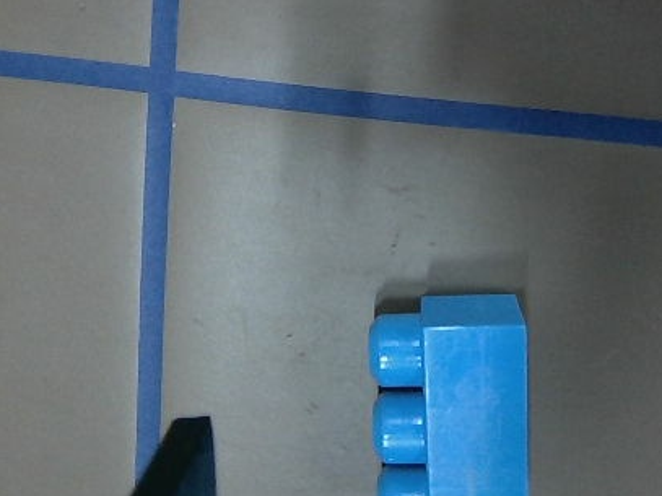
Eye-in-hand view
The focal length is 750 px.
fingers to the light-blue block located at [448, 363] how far around 117 mm
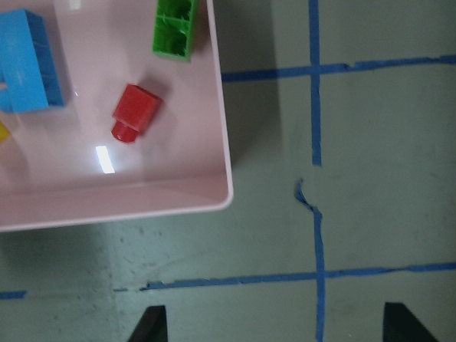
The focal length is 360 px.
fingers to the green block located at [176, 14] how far around 296 mm
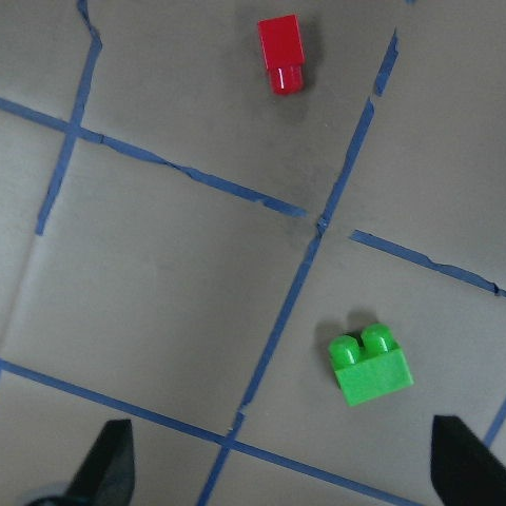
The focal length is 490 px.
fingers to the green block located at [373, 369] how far around 301 mm
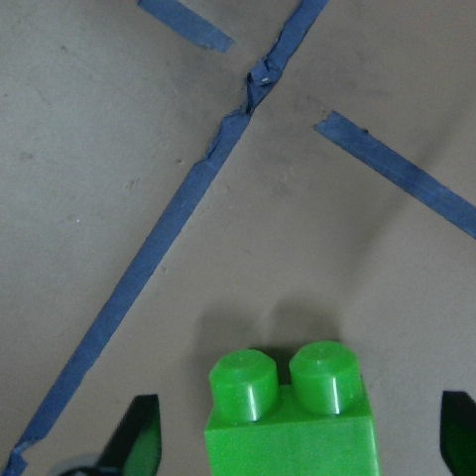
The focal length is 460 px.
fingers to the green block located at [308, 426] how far around 8 mm
